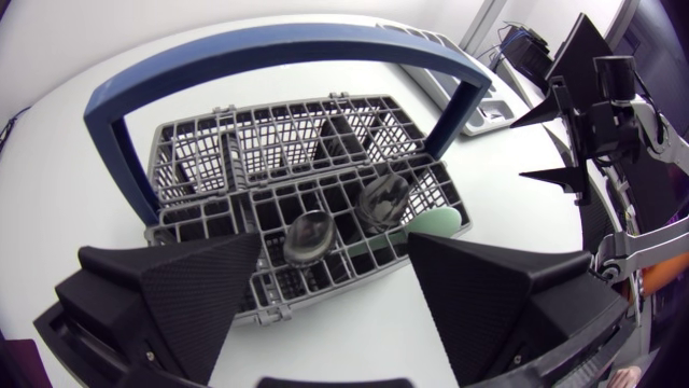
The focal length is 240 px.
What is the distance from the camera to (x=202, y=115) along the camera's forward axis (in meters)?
0.161

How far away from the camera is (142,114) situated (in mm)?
287

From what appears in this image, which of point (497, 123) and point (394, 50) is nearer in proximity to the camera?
point (394, 50)

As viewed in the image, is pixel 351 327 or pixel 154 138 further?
pixel 351 327

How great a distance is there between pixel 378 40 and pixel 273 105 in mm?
124

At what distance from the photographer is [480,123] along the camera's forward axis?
0.436 metres

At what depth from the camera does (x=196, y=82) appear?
6.2cm

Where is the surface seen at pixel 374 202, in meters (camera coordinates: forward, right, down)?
(0.142, 0.023, 0.015)

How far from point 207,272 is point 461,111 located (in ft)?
0.564

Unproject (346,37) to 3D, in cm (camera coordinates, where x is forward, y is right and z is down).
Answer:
(7.2, 0.4, -4.6)

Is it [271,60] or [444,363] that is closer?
[271,60]

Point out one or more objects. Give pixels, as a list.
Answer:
- basket (291, 151)

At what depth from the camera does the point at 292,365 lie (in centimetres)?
17.9

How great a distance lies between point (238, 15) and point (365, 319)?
2.278ft

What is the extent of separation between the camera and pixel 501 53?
102.6 centimetres

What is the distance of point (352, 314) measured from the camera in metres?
0.221

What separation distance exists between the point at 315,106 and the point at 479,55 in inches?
58.15

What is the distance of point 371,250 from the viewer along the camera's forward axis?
146mm
